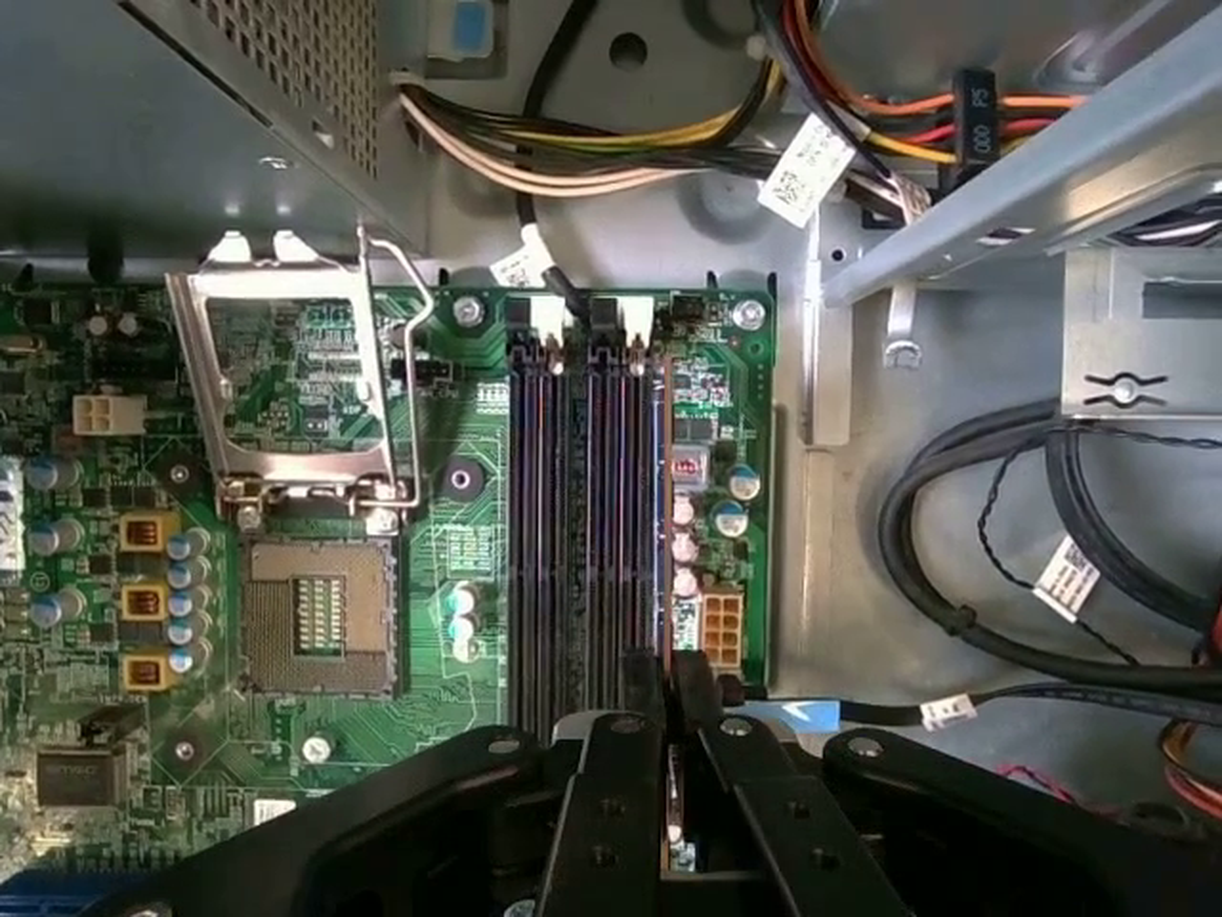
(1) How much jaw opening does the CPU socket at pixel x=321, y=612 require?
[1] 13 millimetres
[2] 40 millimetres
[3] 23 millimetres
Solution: 2
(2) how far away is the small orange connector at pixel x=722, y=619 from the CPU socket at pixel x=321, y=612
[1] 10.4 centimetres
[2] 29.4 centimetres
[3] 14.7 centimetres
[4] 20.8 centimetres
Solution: 1
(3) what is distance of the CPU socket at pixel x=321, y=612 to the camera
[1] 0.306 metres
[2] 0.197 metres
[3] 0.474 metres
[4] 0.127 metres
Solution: 2
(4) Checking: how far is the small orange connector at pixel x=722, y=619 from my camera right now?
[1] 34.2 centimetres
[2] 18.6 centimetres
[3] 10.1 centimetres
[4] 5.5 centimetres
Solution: 2
